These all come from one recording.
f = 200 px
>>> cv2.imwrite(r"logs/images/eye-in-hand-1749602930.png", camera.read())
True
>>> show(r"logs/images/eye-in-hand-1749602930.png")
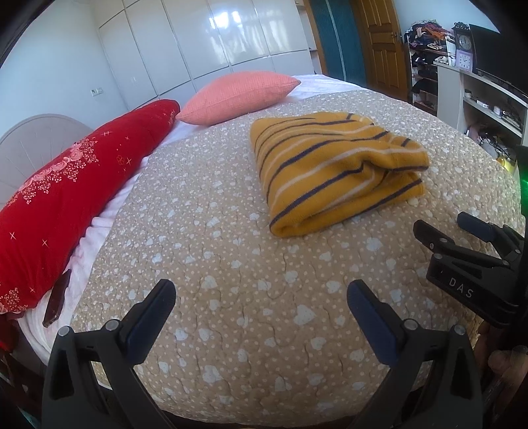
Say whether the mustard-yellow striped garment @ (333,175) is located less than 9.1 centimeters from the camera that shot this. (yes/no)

No.

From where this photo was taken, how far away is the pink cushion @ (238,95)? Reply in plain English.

About 56 centimeters from the camera.

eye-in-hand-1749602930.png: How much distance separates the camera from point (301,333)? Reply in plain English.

Its depth is about 14 centimeters.

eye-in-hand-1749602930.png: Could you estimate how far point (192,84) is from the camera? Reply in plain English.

Looks like 171 centimeters.

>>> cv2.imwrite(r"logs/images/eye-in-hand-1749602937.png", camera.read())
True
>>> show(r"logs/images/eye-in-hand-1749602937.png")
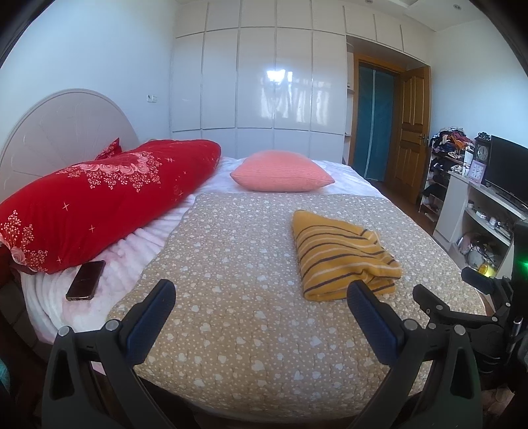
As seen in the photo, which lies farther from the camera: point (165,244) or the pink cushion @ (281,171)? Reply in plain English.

The more distant is the pink cushion @ (281,171).

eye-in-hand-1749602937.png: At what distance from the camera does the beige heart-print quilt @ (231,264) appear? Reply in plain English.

Estimated at 44 centimeters.

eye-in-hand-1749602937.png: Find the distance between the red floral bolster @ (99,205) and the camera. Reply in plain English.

Roughly 39 centimeters.

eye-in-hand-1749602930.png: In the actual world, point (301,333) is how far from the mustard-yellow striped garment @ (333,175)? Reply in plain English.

15 centimeters

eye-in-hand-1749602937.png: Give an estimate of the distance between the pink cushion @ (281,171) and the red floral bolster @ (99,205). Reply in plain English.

The distance is about 65 centimeters.

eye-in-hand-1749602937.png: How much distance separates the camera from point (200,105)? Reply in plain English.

205 centimeters, roughly.

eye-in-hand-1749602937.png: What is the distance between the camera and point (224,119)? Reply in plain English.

I'd estimate 213 centimeters.

